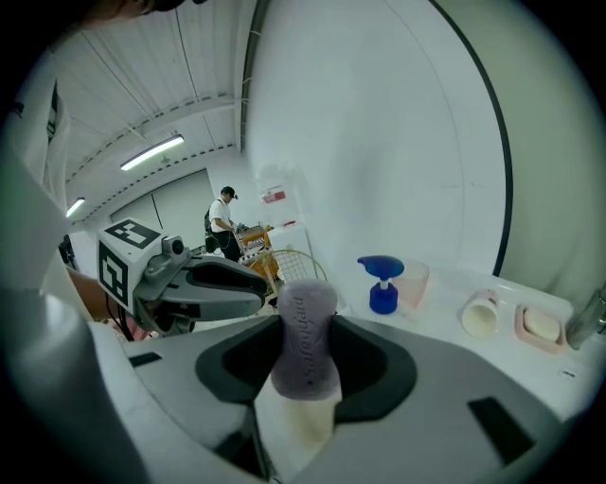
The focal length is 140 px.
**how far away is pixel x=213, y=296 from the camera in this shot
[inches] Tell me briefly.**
The distance from the camera to pixel x=213, y=296 is 4.7 inches.

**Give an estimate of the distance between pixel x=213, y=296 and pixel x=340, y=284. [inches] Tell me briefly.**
Straight-line distance, pixel x=213, y=296 to pixel x=340, y=284: 34.5 inches.

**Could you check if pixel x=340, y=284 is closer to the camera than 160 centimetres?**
yes

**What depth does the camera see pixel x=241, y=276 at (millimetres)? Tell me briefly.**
The camera is separated from pixel x=241, y=276 by 168 millimetres.

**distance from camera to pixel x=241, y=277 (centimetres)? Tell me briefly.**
From the lens, pixel x=241, y=277 is about 16.8 centimetres away.

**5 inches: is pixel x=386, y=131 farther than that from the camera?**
yes

